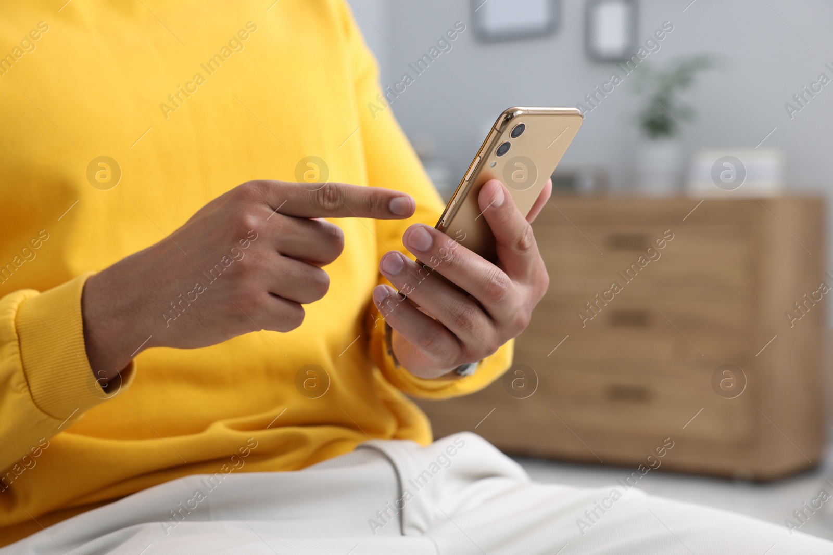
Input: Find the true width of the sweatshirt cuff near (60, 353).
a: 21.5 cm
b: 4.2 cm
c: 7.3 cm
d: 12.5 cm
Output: c: 7.3 cm
